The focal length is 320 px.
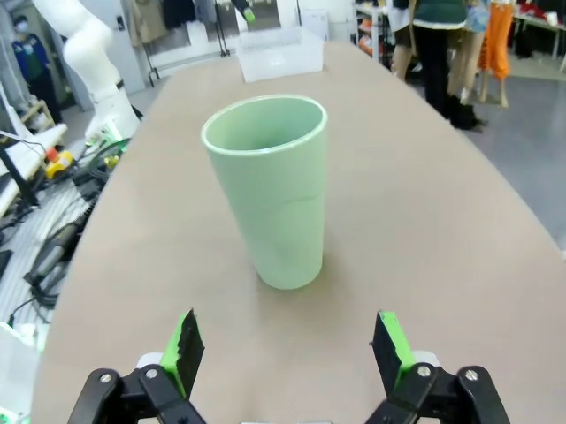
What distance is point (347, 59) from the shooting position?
0.789 meters

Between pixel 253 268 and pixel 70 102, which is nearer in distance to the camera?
pixel 253 268

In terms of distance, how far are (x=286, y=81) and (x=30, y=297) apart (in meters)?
0.750

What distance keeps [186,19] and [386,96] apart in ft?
11.553

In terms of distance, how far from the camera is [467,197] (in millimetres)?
356

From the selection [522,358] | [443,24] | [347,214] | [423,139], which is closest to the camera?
[522,358]

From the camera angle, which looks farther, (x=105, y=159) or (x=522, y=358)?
(x=105, y=159)

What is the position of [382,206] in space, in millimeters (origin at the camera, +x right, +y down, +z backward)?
(111, -18, -363)

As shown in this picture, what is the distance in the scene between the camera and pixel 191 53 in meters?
3.495

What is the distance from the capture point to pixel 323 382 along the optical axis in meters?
0.229

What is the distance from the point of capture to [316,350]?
0.250 m

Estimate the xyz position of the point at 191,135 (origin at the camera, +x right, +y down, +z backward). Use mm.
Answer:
(-176, -158, -557)

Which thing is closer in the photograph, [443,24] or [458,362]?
[458,362]

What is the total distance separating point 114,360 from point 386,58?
10.050 feet

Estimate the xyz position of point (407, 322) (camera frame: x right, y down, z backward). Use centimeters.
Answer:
(10.4, 8.8, -25.6)

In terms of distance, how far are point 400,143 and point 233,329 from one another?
0.357 meters

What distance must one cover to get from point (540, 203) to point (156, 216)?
6.262ft

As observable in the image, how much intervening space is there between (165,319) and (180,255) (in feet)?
0.267

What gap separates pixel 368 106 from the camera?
556 mm

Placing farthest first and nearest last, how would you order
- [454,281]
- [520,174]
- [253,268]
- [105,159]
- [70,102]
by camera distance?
[70,102], [520,174], [105,159], [253,268], [454,281]

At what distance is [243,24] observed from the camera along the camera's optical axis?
3.331 metres

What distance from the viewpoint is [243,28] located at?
11.057 feet

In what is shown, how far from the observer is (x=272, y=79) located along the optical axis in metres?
0.719
